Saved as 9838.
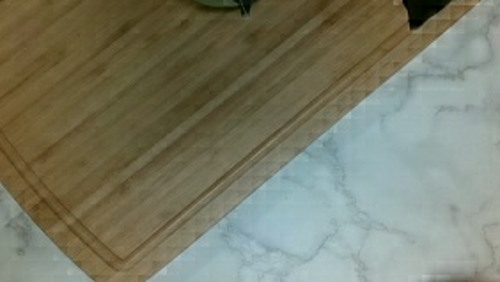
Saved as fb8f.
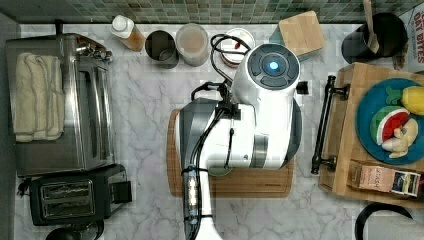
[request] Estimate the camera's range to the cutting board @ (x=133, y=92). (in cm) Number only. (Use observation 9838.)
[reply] 42.7
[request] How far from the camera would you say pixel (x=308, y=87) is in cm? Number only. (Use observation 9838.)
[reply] 43.1
